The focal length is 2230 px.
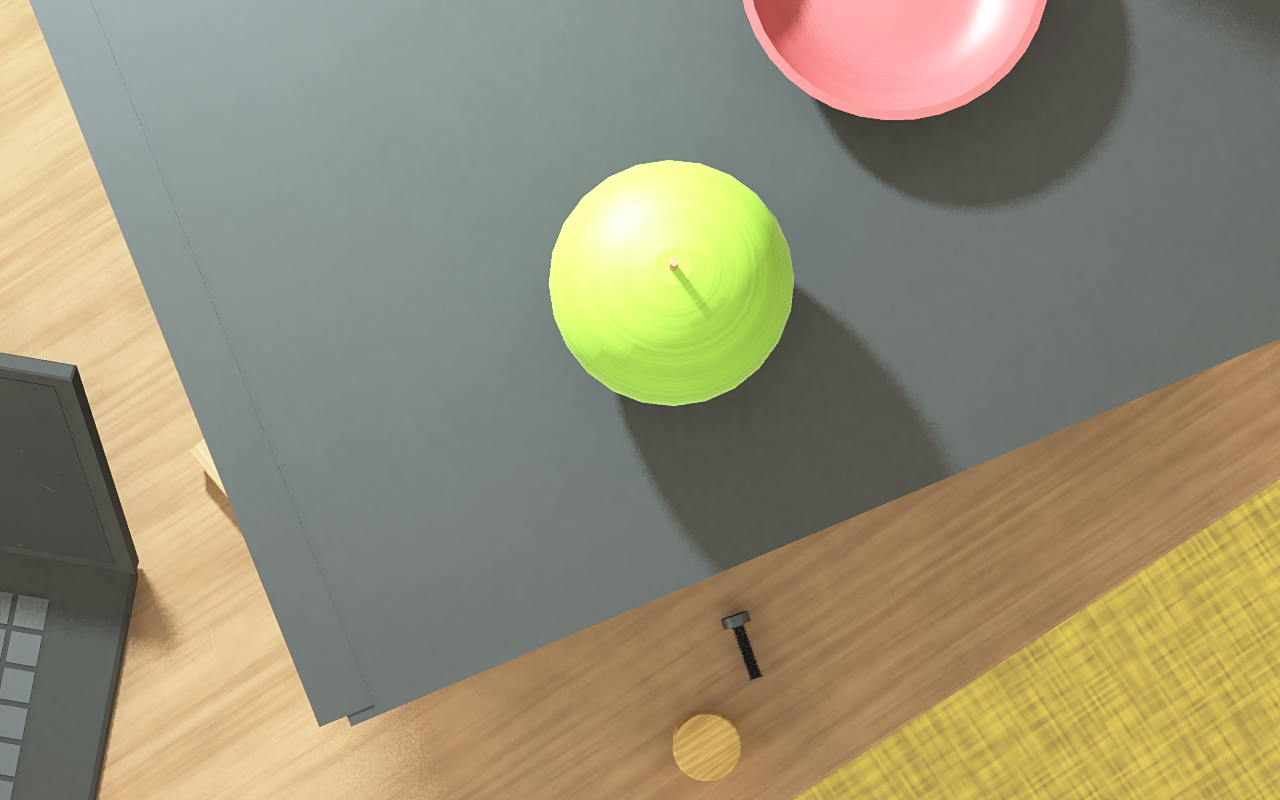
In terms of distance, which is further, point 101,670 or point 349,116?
point 101,670

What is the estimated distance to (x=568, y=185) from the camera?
0.688 metres

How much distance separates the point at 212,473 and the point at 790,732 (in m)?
0.327

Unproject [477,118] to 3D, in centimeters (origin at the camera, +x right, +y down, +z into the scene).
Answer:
(-5.0, -8.7, 68.9)

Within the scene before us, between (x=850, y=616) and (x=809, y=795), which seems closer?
(x=850, y=616)

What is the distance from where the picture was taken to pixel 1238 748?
5.877ft

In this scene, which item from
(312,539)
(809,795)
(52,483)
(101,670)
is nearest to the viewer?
(312,539)

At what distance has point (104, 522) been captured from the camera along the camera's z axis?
110.7 cm

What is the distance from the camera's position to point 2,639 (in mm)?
1156

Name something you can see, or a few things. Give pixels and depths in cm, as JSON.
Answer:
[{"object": "bolt", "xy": [743, 641], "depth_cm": 116.0}]

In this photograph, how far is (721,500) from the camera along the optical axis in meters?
0.679

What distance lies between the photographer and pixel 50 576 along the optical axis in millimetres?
1160

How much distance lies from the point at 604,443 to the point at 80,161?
603 mm

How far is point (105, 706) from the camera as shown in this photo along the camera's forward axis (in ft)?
3.786

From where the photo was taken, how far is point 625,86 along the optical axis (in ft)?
2.265

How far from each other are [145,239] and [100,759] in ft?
1.769

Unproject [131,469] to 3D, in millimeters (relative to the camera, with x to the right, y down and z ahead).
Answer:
(-268, 37, 1177)

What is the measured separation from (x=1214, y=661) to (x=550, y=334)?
1.238 m
